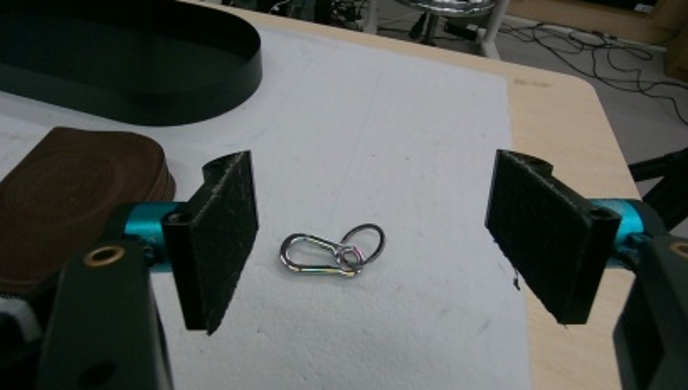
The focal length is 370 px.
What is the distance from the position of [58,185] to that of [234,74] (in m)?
0.143

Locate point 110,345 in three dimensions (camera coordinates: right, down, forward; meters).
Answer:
(-0.033, 0.021, 0.051)

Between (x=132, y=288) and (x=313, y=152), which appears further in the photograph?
(x=313, y=152)

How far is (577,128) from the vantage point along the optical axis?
1.081ft

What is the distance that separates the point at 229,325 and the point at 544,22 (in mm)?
2550

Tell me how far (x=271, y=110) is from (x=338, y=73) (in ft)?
0.287

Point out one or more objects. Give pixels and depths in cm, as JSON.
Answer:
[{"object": "pouch", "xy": [66, 202], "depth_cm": 19.0}, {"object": "carabiner", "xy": [332, 249], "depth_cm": 21.5}, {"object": "tray", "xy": [120, 69], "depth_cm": 32.2}]

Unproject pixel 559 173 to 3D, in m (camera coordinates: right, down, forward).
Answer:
(0.168, -0.016, 0.284)

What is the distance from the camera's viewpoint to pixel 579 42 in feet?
6.736

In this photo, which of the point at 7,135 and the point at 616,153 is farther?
the point at 616,153

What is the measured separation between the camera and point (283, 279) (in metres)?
0.201

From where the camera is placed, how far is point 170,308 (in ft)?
0.604

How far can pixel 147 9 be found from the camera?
1.188 ft

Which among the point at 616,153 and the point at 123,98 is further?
the point at 616,153

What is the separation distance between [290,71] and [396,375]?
0.281 metres

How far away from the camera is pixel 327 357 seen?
0.573ft

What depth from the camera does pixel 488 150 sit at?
295 millimetres

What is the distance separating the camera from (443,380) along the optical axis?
17.2 cm
